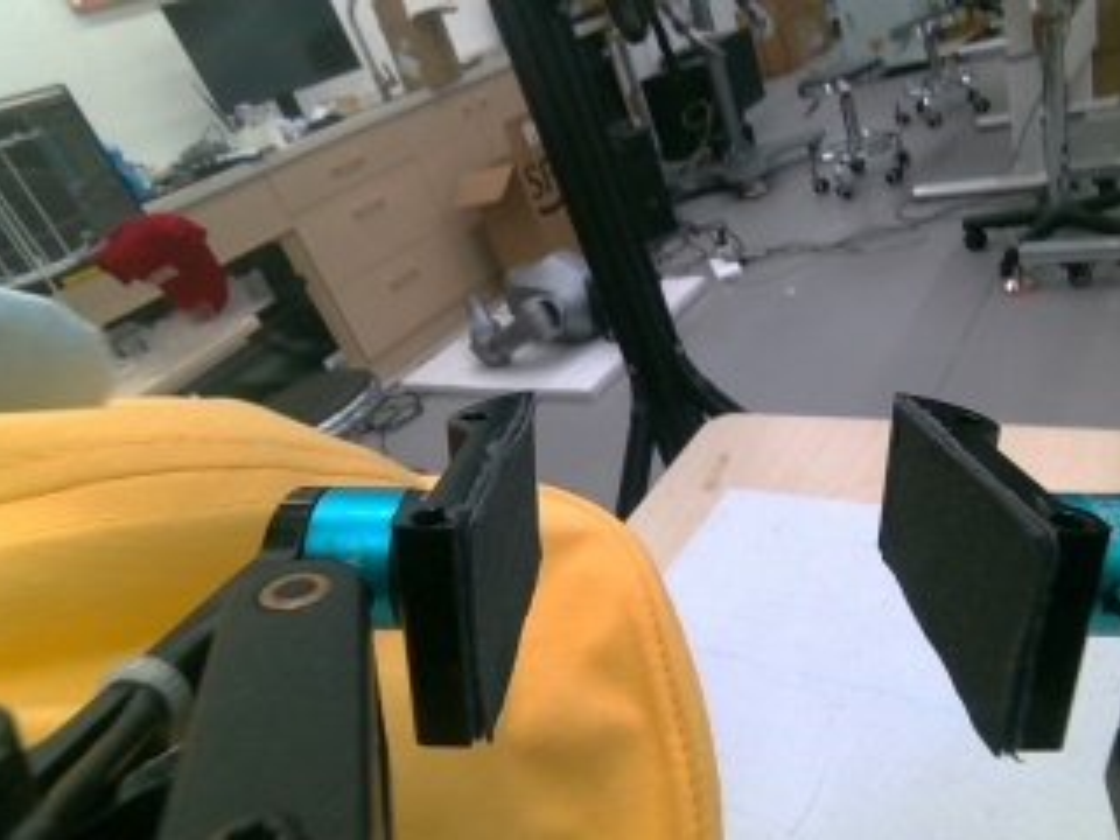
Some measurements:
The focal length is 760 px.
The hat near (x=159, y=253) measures 13.0 centimetres across.
